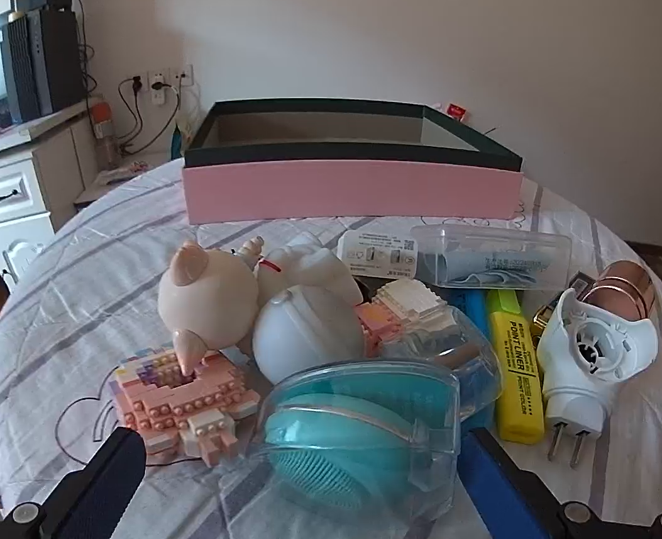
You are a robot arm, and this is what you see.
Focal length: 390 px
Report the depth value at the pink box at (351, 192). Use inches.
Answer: around 11.7 inches
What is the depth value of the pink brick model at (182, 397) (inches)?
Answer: around 4.8 inches
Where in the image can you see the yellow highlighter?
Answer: (518, 372)
